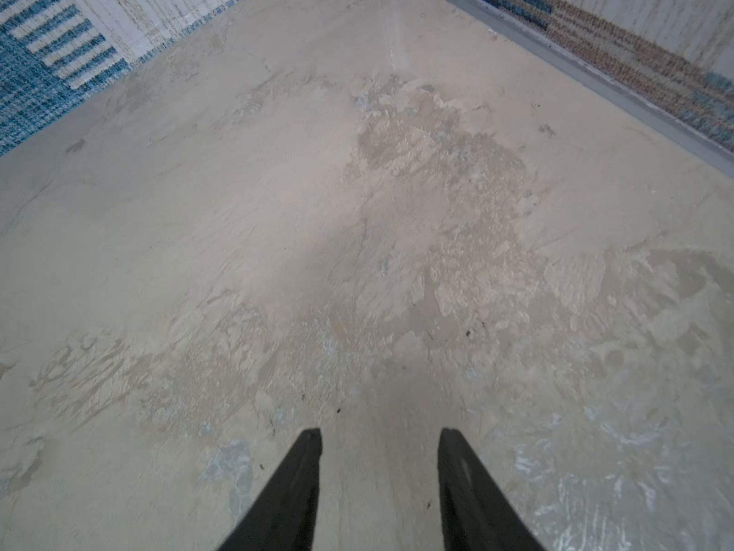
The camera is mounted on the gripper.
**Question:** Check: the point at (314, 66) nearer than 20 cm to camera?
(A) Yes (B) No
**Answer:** (B) No

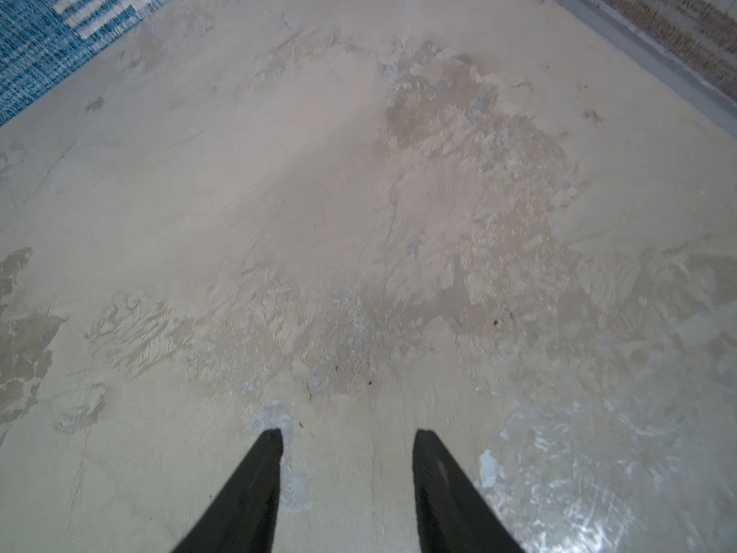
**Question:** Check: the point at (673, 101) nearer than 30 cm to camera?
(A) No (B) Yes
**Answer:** (B) Yes

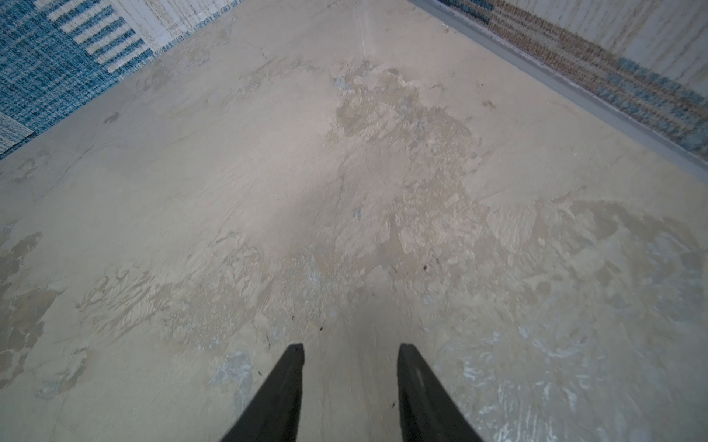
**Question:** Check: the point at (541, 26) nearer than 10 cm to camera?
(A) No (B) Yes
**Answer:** (A) No

